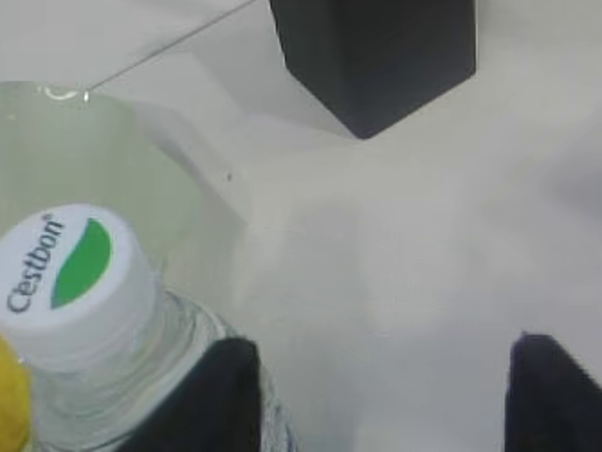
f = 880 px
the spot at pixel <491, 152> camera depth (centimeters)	41.3
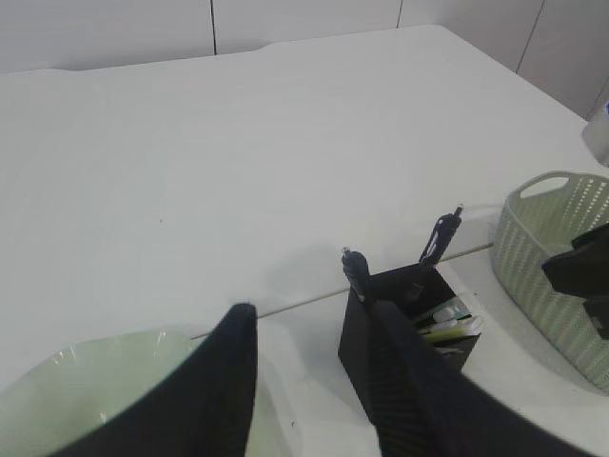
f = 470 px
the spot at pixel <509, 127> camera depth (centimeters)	75.6
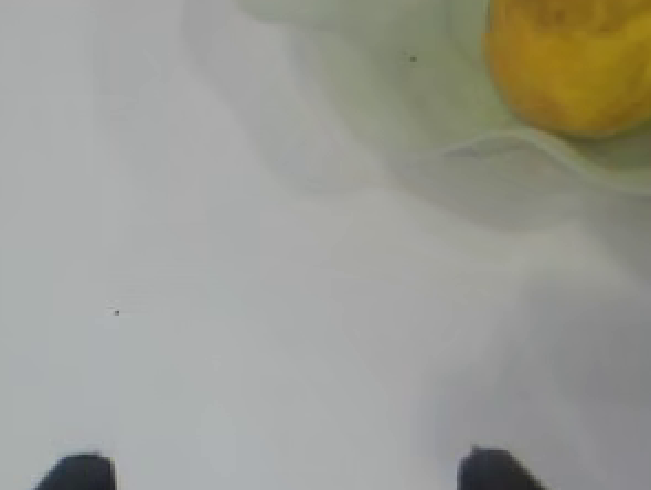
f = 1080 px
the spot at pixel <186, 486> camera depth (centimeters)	31.3
